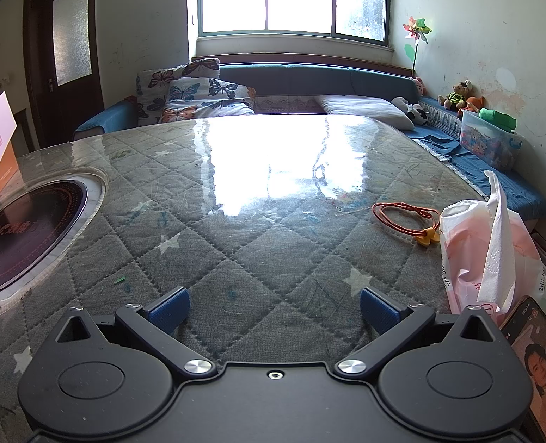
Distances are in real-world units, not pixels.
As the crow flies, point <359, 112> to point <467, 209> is 156.0 cm.
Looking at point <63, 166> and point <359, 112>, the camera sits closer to point <63, 166>.
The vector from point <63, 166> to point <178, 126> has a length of 24.5 cm.
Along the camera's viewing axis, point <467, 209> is 18.0 cm out.
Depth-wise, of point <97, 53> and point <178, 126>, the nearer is point <178, 126>.
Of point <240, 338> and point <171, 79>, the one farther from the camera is point <171, 79>.
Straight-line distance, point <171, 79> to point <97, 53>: 89.0 cm.
